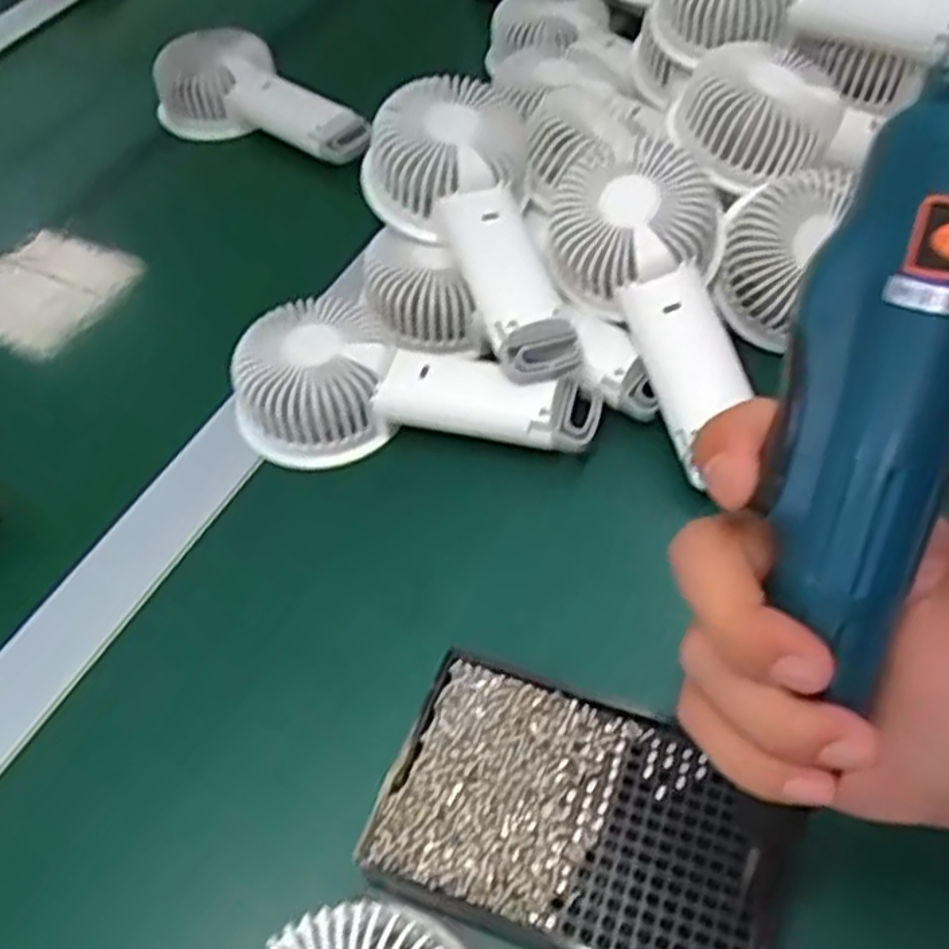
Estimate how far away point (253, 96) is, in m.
0.600
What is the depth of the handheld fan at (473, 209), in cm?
46.7
